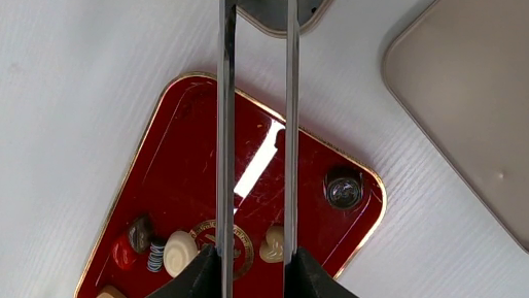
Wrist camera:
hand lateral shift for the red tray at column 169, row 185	7 cm to the left
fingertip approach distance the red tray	12 cm
